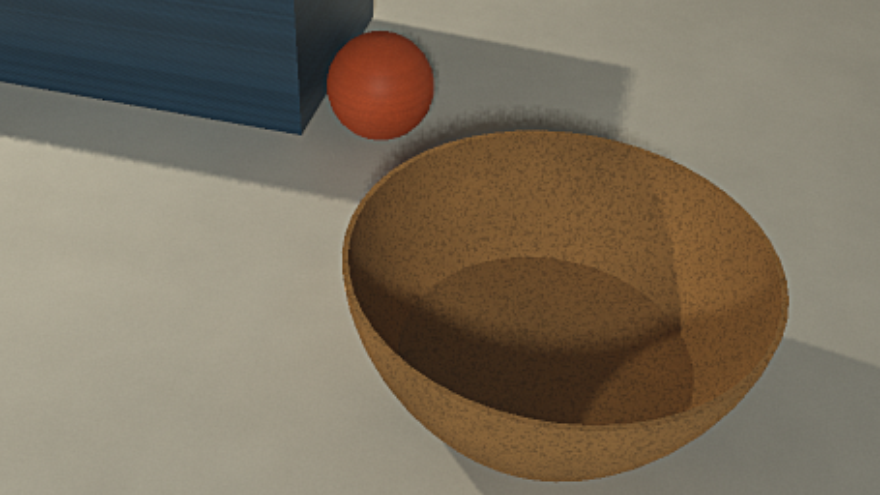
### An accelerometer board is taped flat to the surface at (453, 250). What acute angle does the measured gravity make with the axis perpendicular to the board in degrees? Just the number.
61

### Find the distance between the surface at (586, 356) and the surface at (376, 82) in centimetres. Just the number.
12.7

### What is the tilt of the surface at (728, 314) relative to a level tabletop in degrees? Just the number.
67

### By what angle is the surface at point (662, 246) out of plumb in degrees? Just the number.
24

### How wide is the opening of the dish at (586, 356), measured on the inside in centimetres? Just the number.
11.2

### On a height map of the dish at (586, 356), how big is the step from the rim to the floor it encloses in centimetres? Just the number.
3.8

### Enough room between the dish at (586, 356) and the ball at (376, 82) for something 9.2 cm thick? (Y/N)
N.

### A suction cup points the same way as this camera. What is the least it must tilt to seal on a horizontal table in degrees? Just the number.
49

